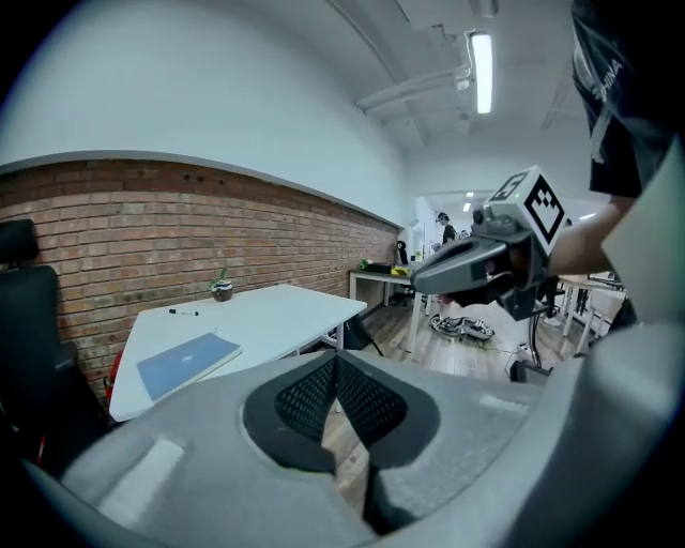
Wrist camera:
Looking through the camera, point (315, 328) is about 18.3 inches away.
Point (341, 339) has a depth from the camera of 29.8 inches.
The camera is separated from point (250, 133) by 27.5 inches.
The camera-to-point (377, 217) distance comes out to 86.1 inches.
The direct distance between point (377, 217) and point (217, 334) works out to 87.5 inches.
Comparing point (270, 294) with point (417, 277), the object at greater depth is point (270, 294).
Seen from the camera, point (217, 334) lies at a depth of 14.9 inches.
